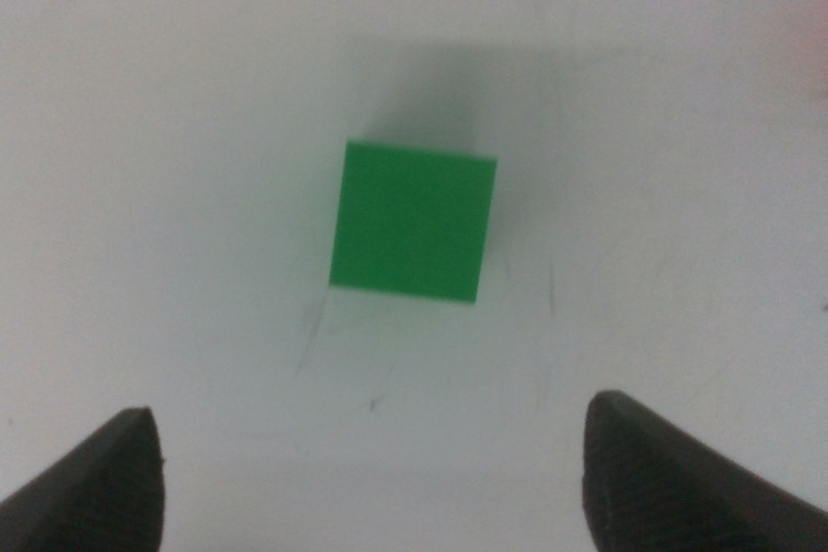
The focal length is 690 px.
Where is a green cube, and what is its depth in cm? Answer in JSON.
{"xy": [416, 192], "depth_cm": 22.9}
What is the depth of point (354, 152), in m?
0.23
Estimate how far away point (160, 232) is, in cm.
27.6
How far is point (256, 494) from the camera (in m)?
0.29
